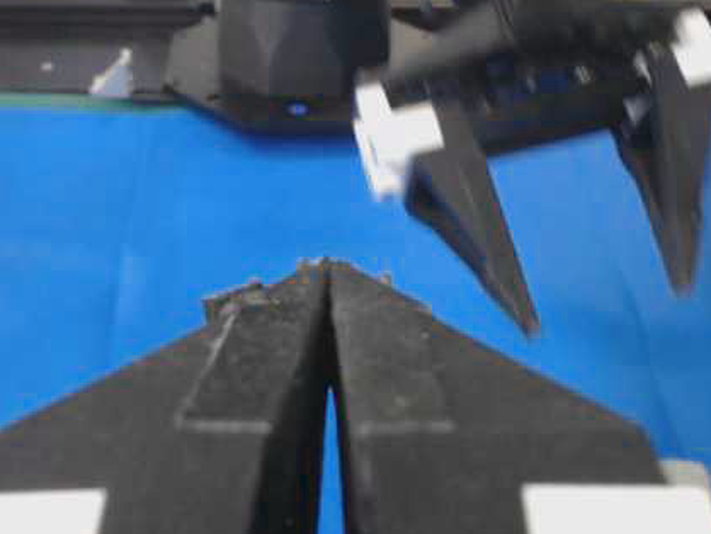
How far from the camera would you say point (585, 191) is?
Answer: 71.3 cm.
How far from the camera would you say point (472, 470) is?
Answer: 7.9 cm.
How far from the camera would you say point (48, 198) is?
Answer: 69.1 cm.
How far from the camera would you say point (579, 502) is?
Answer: 7.6 cm.
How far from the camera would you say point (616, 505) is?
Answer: 7.5 cm.
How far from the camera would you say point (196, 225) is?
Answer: 67.1 cm.
